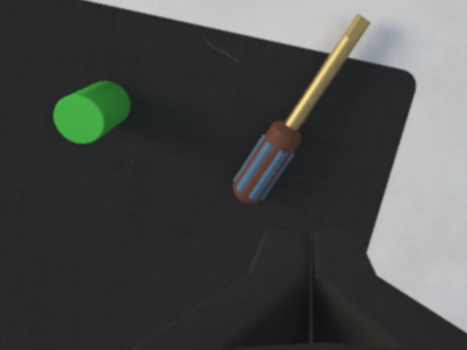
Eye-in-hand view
<question>Determine the lateral and vertical displacement of the end effector required to align it with the screwdriver in the gripper frame.</question>
<answer>0.9cm left, 0.4cm up.</answer>
<question>Determine the lateral and vertical displacement of the end effector required to align it with the cylinder in the gripper frame.</question>
<answer>8.6cm left, 1.6cm up.</answer>
<question>Determine the lateral and vertical displacement of the end effector required to align it with the spot at 100,4 in the gripper frame.</question>
<answer>8.9cm left, 5.7cm up.</answer>
<question>What is the forward (approach-axis) distance from the jaw tips to the screwdriver?</question>
<answer>Around 10.1cm.</answer>
<question>Along the approach direction, how far is the cylinder past the fingertips?</question>
<answer>Around 8.5cm.</answer>
